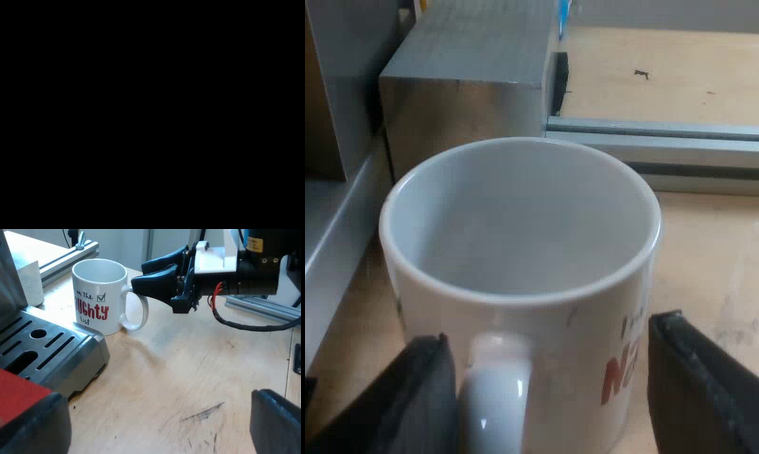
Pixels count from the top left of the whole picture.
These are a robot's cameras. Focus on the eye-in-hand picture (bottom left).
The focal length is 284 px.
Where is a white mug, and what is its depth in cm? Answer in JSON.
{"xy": [100, 294], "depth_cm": 40.4}
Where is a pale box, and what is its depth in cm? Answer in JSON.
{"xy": [29, 281], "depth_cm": 45.4}
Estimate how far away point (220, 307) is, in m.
0.57
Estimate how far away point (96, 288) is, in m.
0.40
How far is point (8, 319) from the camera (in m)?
0.37
